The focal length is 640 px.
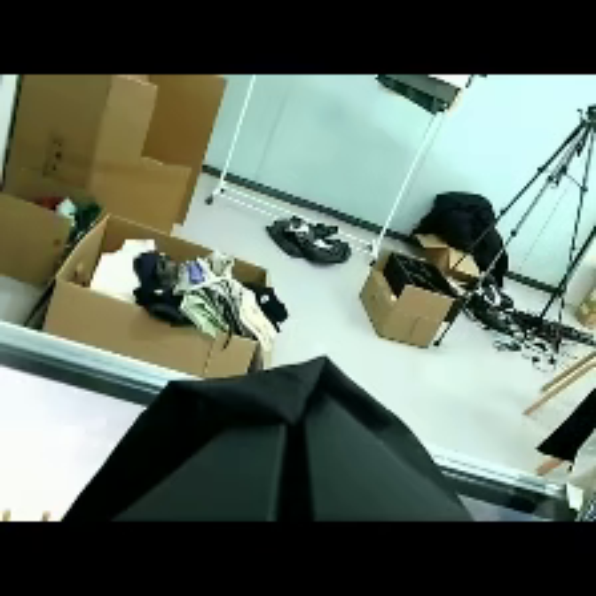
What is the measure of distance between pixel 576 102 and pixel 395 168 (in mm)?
744

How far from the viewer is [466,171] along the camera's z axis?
2.636 metres

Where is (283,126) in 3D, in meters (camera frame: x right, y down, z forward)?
(0.022, -0.717, 2.514)

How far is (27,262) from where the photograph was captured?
5.094 feet

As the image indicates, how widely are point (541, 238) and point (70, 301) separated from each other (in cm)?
217.7

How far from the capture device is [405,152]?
101.99 inches

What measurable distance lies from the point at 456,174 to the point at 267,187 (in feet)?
2.566

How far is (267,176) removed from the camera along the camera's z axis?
2619mm

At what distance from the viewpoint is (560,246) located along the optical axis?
2800 mm

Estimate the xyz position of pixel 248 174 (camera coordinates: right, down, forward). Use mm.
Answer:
(-118, -547, 2606)

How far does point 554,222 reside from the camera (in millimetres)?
2742

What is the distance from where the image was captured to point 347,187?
8.726 feet

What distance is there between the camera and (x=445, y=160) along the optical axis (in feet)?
8.563

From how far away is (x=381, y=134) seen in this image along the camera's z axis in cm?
255.0

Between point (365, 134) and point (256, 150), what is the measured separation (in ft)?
1.442

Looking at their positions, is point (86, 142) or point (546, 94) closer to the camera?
point (86, 142)

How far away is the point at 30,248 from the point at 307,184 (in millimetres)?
1370

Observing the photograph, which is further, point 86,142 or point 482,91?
point 482,91

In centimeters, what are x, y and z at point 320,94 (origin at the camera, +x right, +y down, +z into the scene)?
(16.5, -82.5, 246.0)

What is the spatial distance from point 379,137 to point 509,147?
539 millimetres

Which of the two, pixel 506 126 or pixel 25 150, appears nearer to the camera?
pixel 25 150
